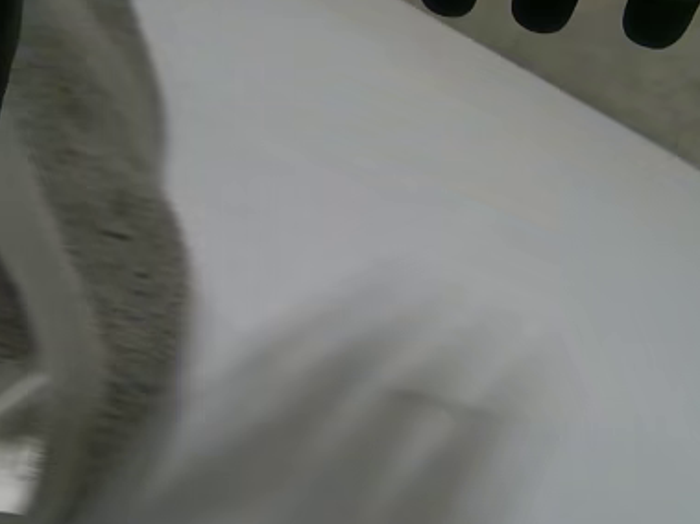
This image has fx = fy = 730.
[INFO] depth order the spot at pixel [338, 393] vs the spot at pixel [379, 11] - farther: the spot at pixel [379, 11]
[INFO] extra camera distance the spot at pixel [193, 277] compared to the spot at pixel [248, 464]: 5.9 centimetres
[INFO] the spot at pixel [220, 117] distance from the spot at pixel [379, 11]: 35.8 centimetres
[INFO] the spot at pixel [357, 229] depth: 35.8 centimetres
